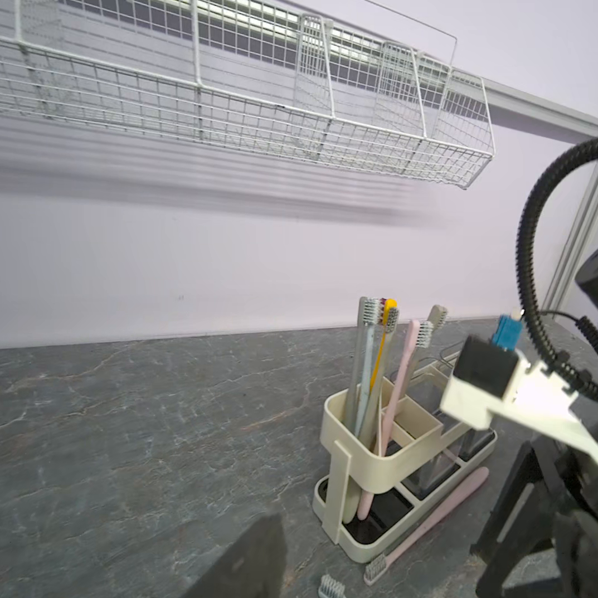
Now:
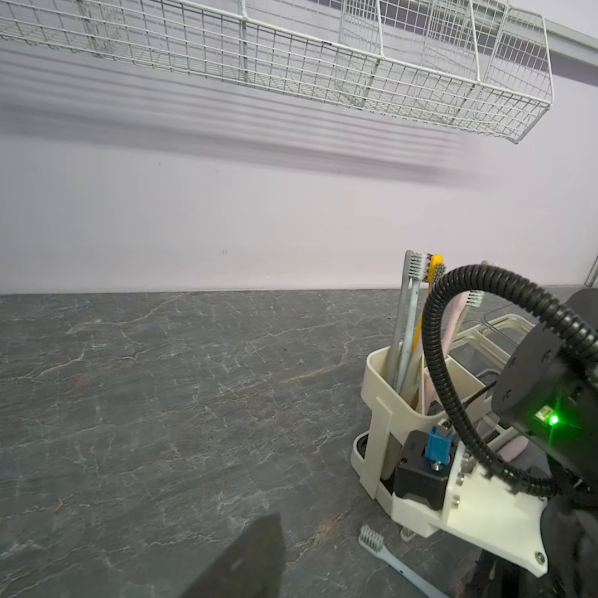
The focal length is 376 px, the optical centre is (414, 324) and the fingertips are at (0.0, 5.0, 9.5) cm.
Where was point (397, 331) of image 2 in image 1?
[354, 374]
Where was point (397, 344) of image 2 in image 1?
[355, 386]
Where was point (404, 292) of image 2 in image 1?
[360, 335]
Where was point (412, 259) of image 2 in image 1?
[366, 305]
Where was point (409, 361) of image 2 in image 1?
[368, 403]
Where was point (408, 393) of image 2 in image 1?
[366, 436]
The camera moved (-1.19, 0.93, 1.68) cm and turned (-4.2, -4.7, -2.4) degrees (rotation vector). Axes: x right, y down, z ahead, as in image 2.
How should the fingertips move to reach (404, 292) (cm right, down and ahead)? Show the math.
Same point in image 1: (360, 335)
Lens distortion: small, but non-square pixels can throw off triangulation
Depth by eye ≈ 30.7 cm
Right of the camera ≈ -0.9 cm
Down from the camera ≈ -2.4 cm
Offset = (right, down, depth) - fingertips = (-0.9, -2.4, 30.7) - (0.0, 5.0, 9.5) = (-0.9, -7.4, 21.2) cm
Between the fingers? no
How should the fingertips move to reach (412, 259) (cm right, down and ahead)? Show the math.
Same point in image 1: (366, 305)
Lens distortion: small, but non-square pixels can throw off triangulation
Depth by eye ≈ 30.0 cm
Right of the camera ≈ -0.2 cm
Down from the camera ≈ -4.8 cm
Offset = (right, down, depth) - fingertips = (-0.2, -4.8, 30.0) - (0.0, 5.0, 9.5) = (-0.2, -9.8, 20.5) cm
Between the fingers? no
